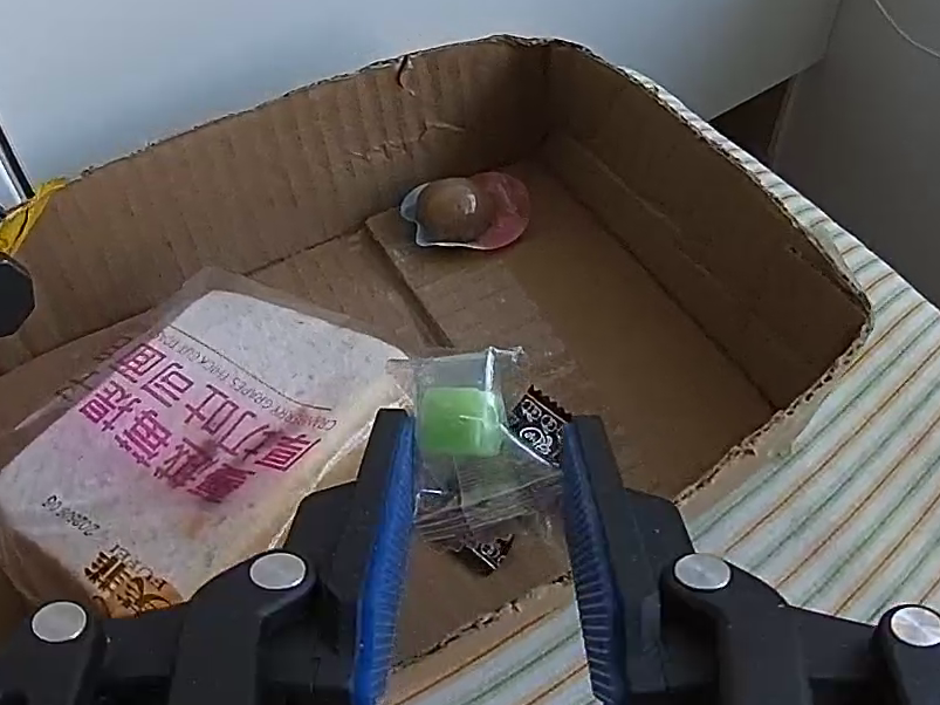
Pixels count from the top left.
If the green candy near 461,421 were picked up and set down right beside the round wrapped sweet, would it have moved mostly away from the camera or toward the camera?
away from the camera
Would a camera move just long enough to touch the round wrapped sweet be too short to touch the green candy near 461,421?
no
